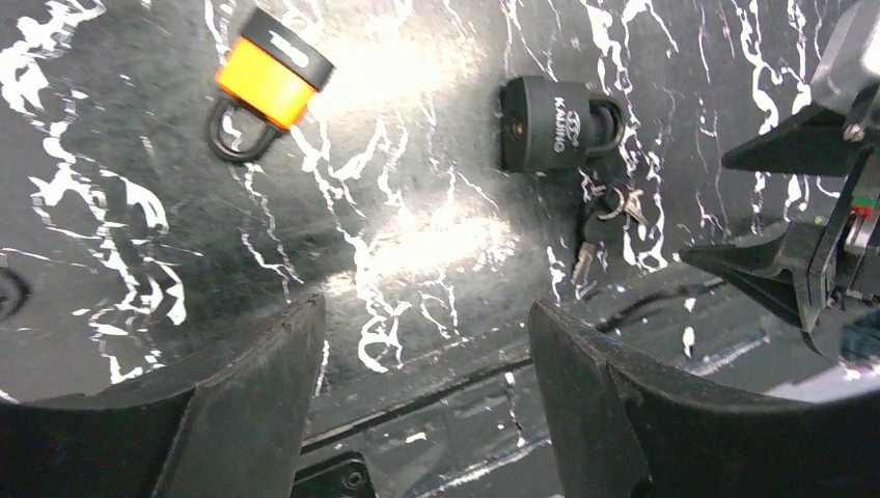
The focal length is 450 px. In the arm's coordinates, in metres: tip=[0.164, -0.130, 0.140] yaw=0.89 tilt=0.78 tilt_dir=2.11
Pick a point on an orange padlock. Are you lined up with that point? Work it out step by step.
Orange padlock: pixel (264, 78)
Spot straight below the gripper: (358, 251)
Error right in the image: about -0.049 m
Error up in the image: about 0.092 m
Image right, in the arm's axes = (cos(yaw), sin(yaw)) = (cos(0.89), sin(0.89)) = (0.629, 0.777)
Image up, in the arm's axes = (-sin(yaw), cos(yaw)) = (-0.777, 0.629)
Move = error right * image right + error up * image up = -0.049 * (0.629, 0.777) + 0.092 * (-0.777, 0.629) = (-0.102, 0.020) m
New position = tip + move = (0.164, -0.130) + (-0.102, 0.020) = (0.062, -0.110) m
Length of the move = sqrt((-0.102)^2 + 0.020^2) = 0.104 m
Lined up (within 0.02 m)? 0.104 >= 0.02, so no
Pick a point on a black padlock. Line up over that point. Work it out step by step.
Black padlock: pixel (555, 125)
Spot straight below the gripper: (358, 251)
Error right in the image: about 0.115 m
Error up in the image: about 0.075 m
Image right, in the arm's axes = (cos(yaw), sin(yaw)) = (cos(0.89), sin(0.89)) = (0.629, 0.777)
Image up, in the arm's axes = (-sin(yaw), cos(yaw)) = (-0.777, 0.629)
Move = error right * image right + error up * image up = 0.115 * (0.629, 0.777) + 0.075 * (-0.777, 0.629) = (0.014, 0.137) m
New position = tip + move = (0.164, -0.130) + (0.014, 0.137) = (0.178, 0.007) m
Length of the move = sqrt(0.014^2 + 0.137^2) = 0.138 m
Lined up before the move (within 0.02 m)? 0.138 >= 0.02, so no
